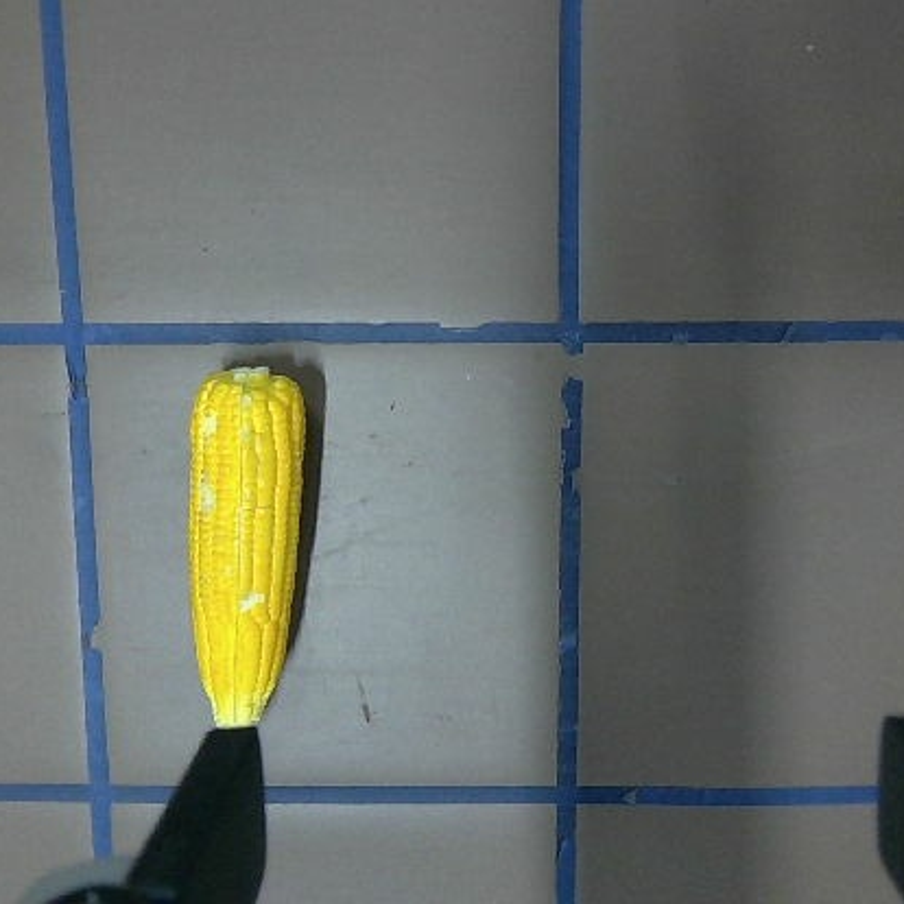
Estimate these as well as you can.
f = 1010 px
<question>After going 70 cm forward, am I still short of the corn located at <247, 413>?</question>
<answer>no</answer>
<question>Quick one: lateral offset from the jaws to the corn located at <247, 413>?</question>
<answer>11.8 cm left</answer>
